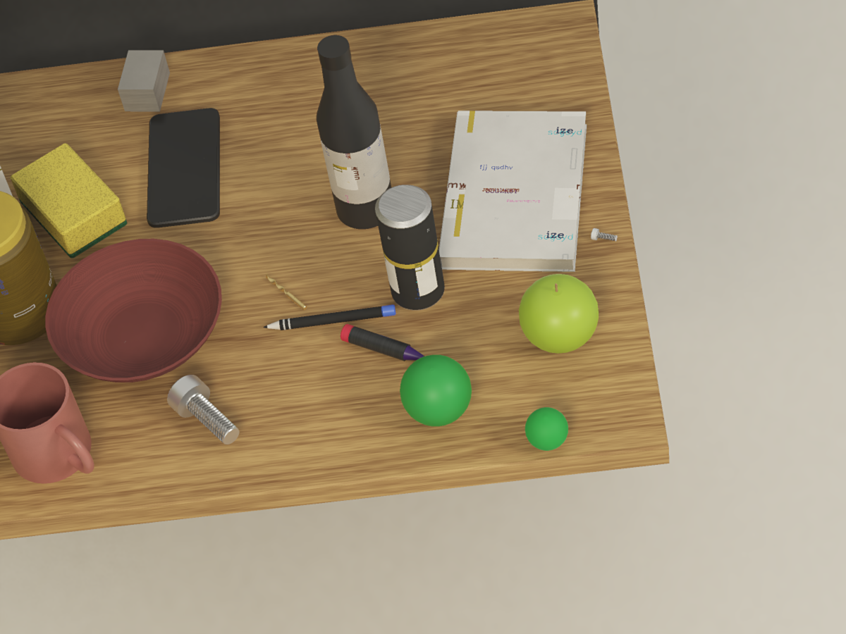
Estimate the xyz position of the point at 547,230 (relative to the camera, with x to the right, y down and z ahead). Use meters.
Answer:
(0.123, -0.086, 2.003)

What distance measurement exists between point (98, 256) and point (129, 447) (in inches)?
8.34

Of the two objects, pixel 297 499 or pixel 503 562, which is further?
pixel 503 562

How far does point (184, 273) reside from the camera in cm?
201.6

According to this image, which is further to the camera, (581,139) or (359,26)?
(359,26)

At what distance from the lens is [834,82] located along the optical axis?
3.116 meters

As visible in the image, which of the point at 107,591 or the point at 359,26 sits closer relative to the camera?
the point at 359,26

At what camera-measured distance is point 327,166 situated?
2.005 m

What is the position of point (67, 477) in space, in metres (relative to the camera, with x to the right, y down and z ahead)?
(-0.334, 0.151, 1.908)

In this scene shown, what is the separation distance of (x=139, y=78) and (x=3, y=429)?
0.491m

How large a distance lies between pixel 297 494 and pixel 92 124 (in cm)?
53.8

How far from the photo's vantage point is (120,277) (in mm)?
2028

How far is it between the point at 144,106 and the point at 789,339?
1071mm

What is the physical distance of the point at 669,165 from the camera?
120.12 inches

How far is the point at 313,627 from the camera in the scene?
2.637 meters

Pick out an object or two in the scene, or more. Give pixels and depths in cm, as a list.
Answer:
- marker [378, 343]: 194.5 cm
- book [514, 191]: 203.8 cm

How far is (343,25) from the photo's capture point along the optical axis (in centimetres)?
232.2

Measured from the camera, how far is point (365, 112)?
194.3 centimetres
